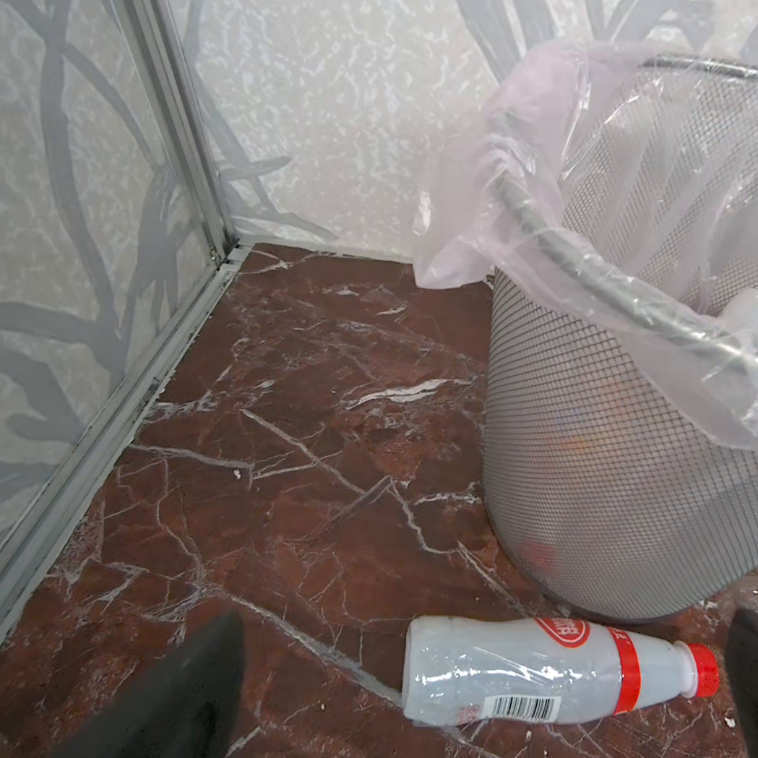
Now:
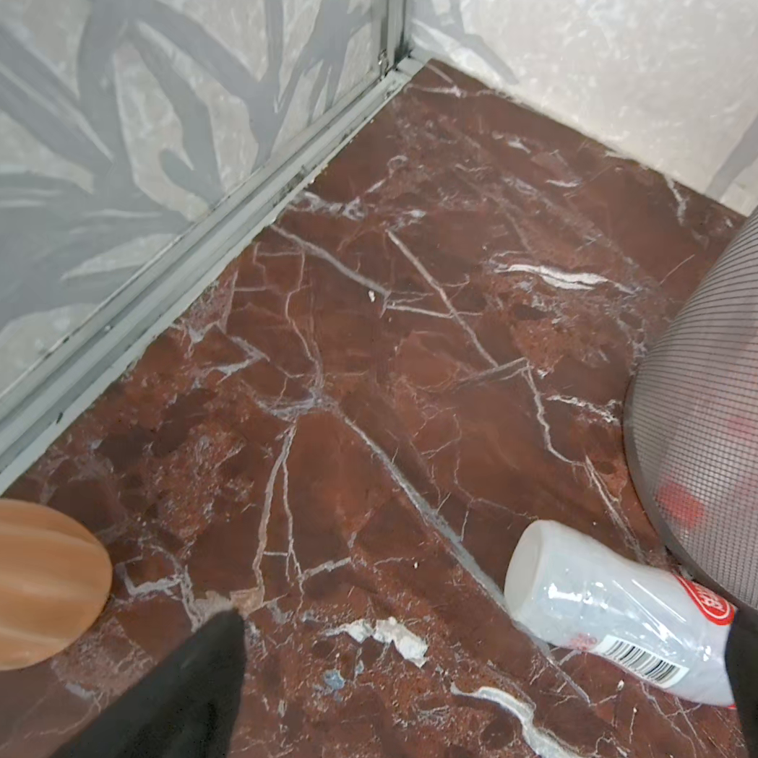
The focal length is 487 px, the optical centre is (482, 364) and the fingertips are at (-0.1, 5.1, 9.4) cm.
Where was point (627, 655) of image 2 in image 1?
[510, 707]
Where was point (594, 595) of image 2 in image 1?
[461, 667]
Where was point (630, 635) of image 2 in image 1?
[504, 689]
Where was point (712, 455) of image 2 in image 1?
[542, 504]
